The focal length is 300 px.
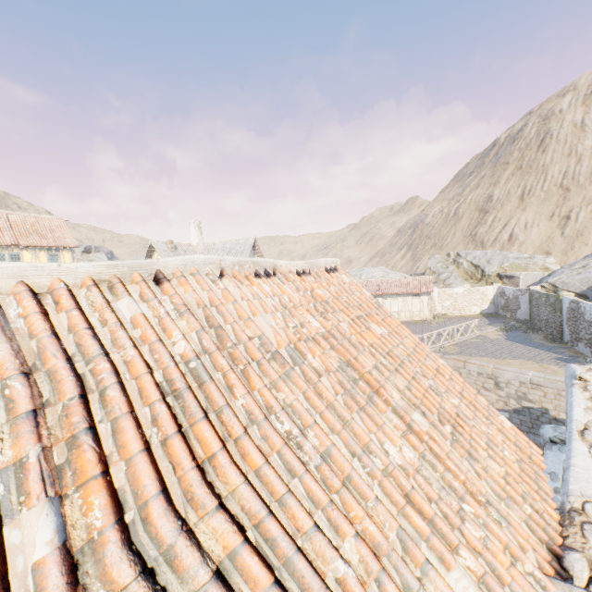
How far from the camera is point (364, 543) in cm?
178

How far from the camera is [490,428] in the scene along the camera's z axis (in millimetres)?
4059

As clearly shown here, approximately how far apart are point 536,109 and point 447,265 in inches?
2923

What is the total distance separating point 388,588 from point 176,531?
1.26 m

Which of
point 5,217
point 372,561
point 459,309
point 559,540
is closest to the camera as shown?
point 372,561

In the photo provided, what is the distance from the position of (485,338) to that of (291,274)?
23.0m

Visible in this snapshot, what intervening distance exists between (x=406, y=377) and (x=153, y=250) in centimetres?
2865

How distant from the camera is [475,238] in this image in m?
57.6

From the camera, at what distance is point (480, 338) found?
22156 mm

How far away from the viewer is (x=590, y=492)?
138 inches

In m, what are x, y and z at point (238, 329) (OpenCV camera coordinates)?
(-0.52, 0.30, 2.66)

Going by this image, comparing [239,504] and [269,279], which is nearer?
[239,504]

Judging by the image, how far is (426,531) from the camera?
210 centimetres

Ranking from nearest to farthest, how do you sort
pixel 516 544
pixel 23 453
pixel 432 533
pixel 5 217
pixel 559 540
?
pixel 23 453, pixel 432 533, pixel 516 544, pixel 559 540, pixel 5 217

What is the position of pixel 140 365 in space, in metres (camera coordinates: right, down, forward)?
(-0.98, 0.44, 1.86)

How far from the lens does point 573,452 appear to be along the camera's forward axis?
426 cm

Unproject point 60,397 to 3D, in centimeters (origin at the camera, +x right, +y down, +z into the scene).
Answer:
(-121, 52, 152)

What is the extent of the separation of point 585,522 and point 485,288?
33.1m

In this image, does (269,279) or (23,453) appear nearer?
(23,453)

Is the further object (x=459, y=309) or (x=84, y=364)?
(x=459, y=309)

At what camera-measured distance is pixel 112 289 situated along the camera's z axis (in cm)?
225

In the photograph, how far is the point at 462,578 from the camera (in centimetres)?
198

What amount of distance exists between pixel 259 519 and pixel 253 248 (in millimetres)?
29828
